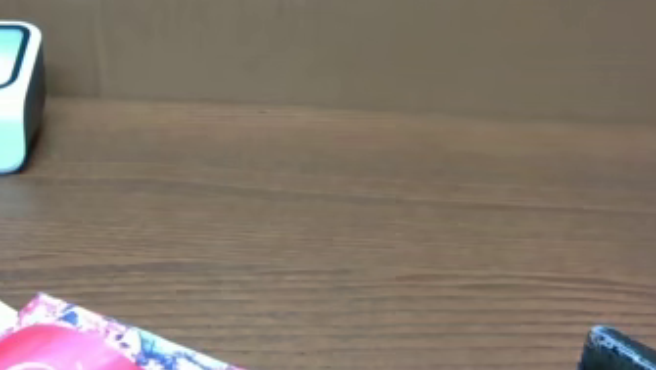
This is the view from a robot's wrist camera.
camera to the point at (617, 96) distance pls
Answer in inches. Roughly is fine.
25
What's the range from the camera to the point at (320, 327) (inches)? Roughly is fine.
14
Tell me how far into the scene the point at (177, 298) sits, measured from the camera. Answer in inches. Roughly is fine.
15
